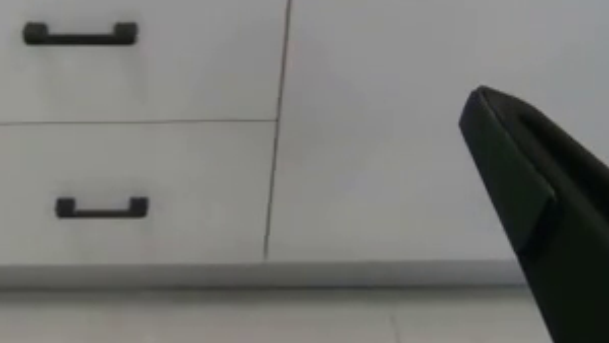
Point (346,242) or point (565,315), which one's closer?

point (565,315)

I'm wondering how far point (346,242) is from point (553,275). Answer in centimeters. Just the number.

71.5

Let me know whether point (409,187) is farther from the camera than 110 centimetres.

No.

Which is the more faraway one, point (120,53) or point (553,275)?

point (120,53)

